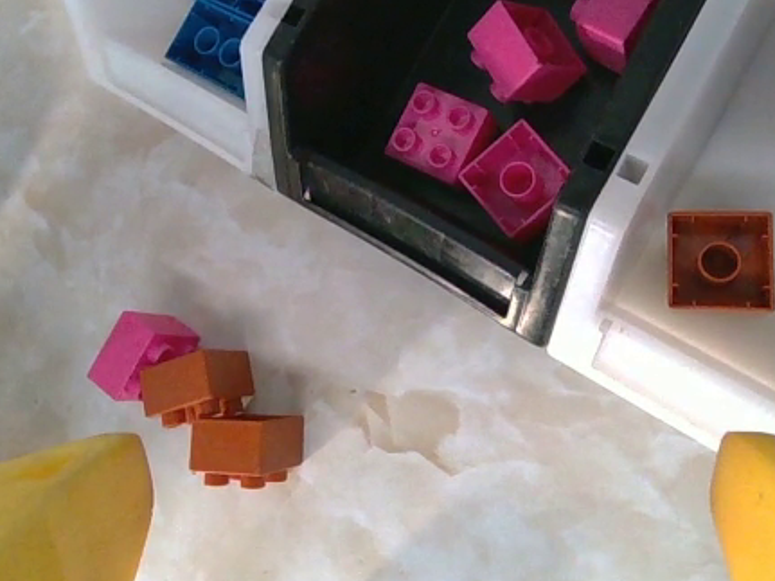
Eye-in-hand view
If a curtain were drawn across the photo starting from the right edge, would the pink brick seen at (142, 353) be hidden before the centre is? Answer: No
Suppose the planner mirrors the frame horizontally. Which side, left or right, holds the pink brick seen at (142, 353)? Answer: Right
